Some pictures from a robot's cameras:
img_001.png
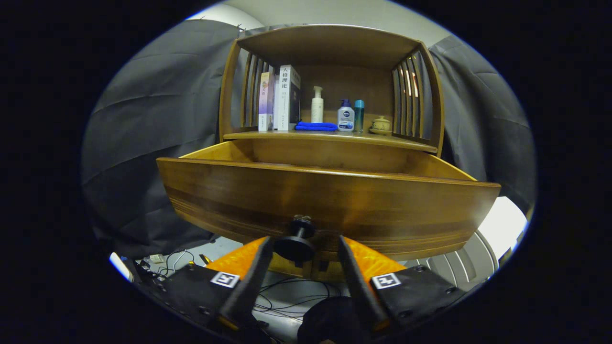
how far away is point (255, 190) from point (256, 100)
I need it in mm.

457

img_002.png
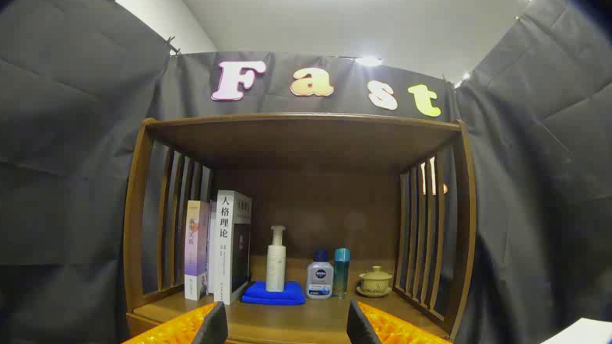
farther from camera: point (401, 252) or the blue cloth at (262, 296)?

point (401, 252)

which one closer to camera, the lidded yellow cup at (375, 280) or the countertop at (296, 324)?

countertop

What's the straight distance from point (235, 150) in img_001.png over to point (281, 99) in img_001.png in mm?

227

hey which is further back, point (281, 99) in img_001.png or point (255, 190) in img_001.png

point (281, 99) in img_001.png

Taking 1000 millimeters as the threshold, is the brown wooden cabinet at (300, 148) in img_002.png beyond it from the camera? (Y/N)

N

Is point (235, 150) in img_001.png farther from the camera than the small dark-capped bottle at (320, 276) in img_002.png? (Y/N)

N

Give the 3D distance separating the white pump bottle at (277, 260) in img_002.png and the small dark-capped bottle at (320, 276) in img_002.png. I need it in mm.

106

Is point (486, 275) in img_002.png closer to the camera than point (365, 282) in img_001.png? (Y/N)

N

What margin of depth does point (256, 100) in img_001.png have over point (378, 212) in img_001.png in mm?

317

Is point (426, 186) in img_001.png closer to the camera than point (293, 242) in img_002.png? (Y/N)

Y

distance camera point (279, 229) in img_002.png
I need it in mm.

566

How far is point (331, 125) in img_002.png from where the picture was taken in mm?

414

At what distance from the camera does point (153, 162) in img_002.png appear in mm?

967

